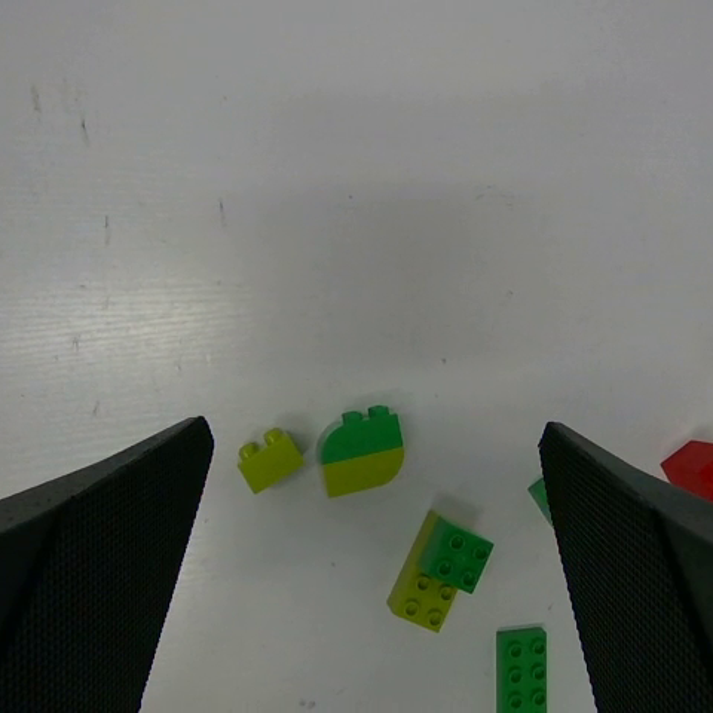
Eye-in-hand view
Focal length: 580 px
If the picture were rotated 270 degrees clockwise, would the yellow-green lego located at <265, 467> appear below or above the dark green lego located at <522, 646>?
Below.
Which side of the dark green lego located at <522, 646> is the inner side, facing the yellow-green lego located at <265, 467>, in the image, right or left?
Left.
